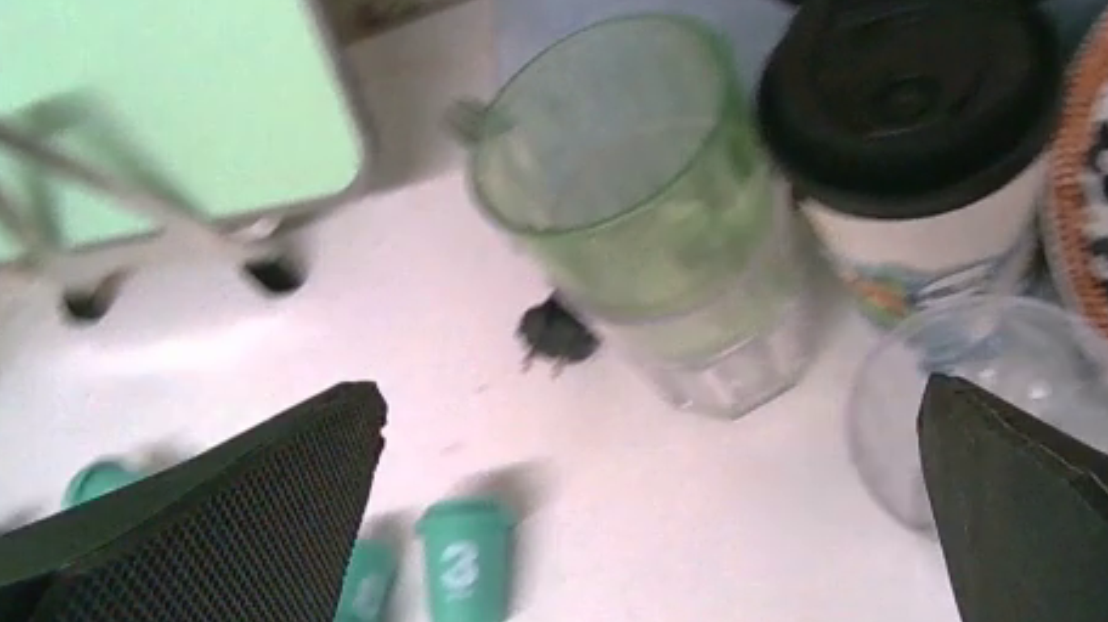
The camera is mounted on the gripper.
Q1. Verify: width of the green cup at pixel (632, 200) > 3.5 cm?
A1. yes

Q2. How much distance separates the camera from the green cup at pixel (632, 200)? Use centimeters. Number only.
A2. 27.1

